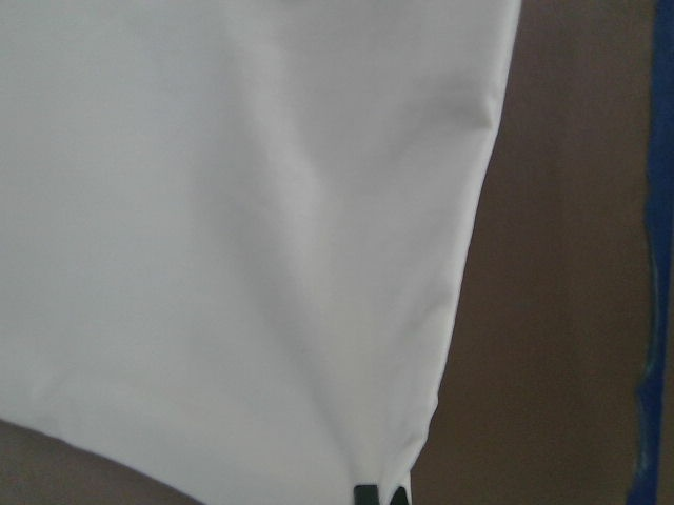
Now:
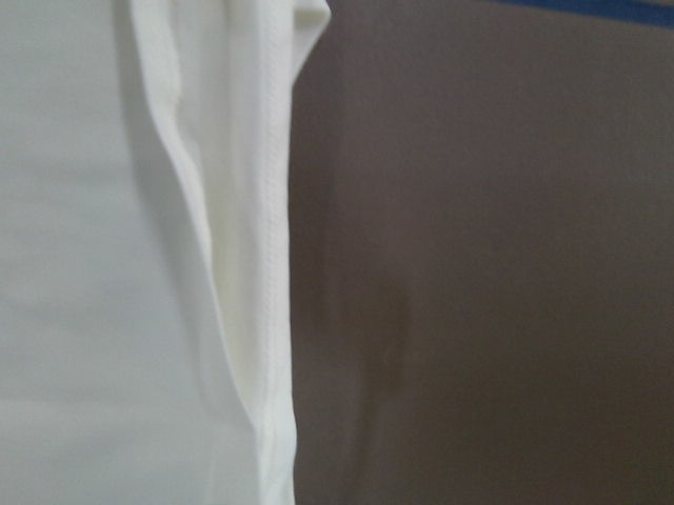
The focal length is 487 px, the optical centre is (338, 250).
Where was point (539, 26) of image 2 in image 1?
out of view
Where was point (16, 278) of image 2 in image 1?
out of view
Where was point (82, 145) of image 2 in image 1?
out of view
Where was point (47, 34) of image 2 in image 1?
out of view
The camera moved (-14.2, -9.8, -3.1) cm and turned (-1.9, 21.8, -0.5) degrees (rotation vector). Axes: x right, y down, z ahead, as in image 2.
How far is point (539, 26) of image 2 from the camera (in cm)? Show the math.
Match in image 1: out of view, so can't triangulate
Estimated depth ~ 21.4 cm
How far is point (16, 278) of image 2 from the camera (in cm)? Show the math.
Match in image 1: out of view, so can't triangulate
Estimated depth ~ 17.8 cm
